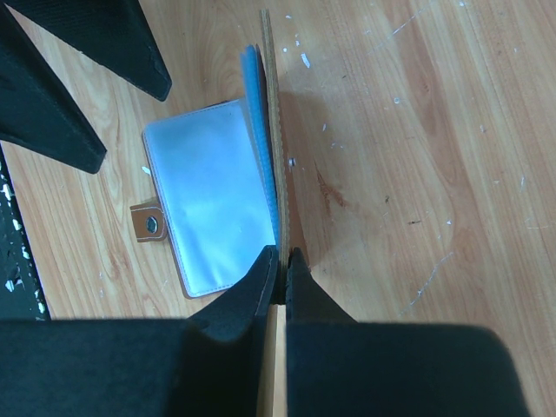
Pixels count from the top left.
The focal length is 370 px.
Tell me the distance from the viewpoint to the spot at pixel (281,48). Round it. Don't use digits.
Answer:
Twenty-one centimetres
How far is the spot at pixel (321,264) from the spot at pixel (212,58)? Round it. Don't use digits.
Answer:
Thirteen centimetres
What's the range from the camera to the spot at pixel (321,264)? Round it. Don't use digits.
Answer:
Twenty-one centimetres
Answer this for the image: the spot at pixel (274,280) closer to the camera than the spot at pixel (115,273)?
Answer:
Yes
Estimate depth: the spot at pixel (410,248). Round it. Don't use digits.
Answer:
Nineteen centimetres
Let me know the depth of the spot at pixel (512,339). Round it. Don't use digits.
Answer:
Eighteen centimetres
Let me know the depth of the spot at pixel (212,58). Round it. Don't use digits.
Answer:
Twenty-two centimetres
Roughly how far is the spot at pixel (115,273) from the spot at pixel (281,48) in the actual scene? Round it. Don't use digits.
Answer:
Seventeen centimetres
